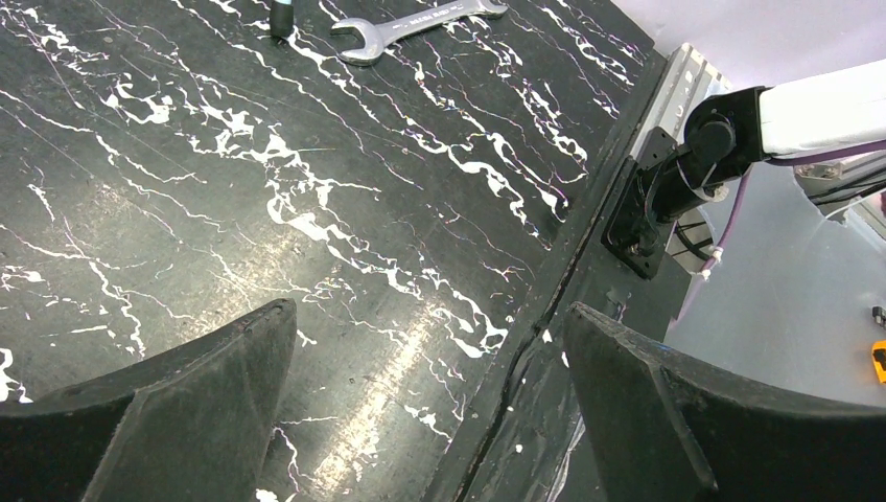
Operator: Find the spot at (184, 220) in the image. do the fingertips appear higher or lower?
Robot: In the image, the fingertips appear lower than the spot at (184, 220).
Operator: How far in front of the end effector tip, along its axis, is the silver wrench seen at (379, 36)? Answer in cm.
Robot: 34.7 centimetres forward.
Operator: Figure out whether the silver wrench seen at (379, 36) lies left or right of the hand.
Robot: Left for the silver wrench seen at (379, 36).
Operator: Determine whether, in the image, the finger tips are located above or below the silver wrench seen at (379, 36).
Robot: In the image, the finger tips are below the silver wrench seen at (379, 36).
